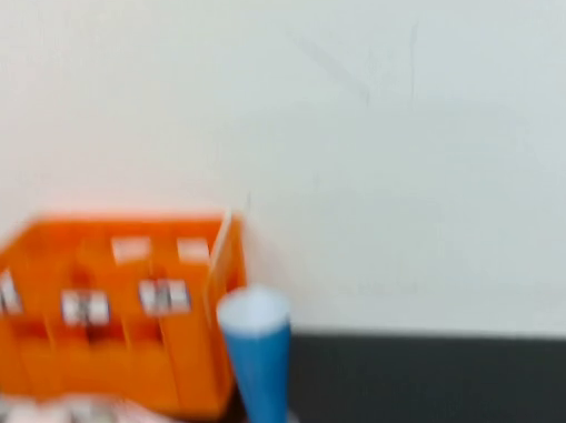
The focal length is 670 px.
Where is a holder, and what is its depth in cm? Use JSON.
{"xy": [110, 301], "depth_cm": 53.7}
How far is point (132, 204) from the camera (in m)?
0.660
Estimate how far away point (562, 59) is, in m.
0.547
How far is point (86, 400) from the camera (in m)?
0.586
